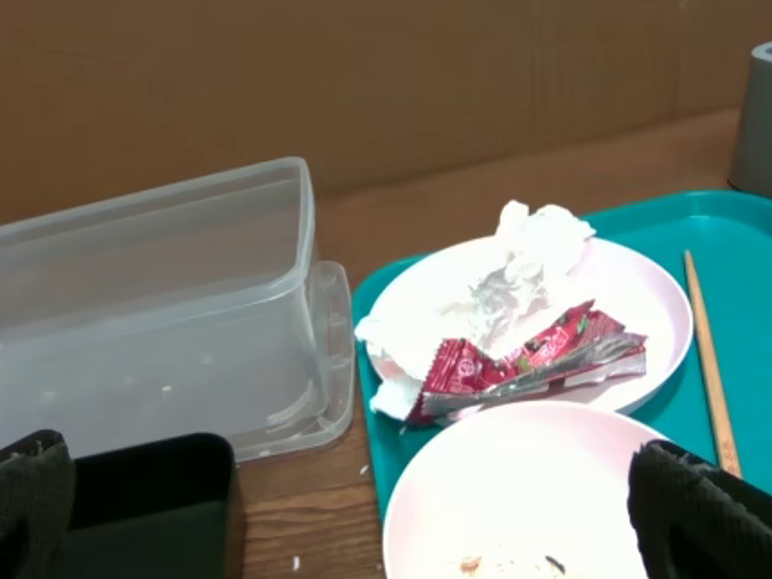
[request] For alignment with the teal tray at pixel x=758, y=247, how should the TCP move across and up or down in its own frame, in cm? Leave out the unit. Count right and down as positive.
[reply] (26.8, 9.1)
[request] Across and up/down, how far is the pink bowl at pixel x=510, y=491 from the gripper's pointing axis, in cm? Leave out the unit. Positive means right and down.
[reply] (6.9, 13.2)
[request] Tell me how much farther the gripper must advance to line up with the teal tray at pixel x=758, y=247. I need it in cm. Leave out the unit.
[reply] 27.7
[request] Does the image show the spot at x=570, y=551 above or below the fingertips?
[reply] below
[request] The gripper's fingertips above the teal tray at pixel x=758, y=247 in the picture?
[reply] no
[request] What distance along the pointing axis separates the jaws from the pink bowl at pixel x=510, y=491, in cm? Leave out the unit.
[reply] 11.2
